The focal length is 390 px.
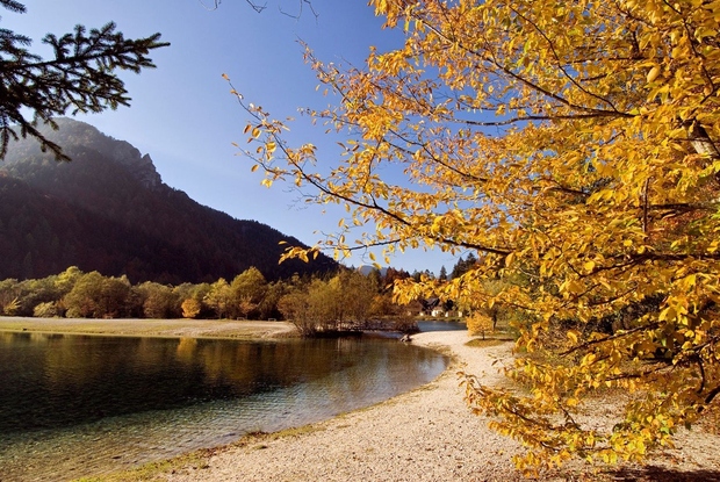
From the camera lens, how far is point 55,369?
26.5 m

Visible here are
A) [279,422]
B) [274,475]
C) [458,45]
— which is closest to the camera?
[458,45]

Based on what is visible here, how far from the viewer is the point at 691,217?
4051 mm

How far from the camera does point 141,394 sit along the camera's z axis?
2044 cm

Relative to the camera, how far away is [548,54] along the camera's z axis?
2.92m

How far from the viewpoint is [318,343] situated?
4853 centimetres

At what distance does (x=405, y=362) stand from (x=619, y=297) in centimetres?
3103

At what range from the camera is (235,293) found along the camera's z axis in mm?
78875

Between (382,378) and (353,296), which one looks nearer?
(382,378)

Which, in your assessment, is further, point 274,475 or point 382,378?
point 382,378

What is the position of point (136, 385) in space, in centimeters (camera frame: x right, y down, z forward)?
(-1294, 834, 2261)

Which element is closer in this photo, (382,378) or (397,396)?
(397,396)

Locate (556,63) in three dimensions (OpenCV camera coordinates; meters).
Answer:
(1.50, -1.35, 2.97)

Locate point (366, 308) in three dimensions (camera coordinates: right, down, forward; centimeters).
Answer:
(116, 1218, 7062)

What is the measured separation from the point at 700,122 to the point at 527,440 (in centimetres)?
294

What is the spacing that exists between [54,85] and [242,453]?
402 inches

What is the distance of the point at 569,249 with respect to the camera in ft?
7.99

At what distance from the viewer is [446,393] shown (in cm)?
1891

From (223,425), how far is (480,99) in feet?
52.0

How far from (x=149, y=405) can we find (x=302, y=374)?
1044 centimetres

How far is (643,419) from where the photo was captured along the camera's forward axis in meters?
3.04

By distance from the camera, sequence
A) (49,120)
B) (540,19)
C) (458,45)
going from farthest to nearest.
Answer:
(49,120) > (458,45) > (540,19)

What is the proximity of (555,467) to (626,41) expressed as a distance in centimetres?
766
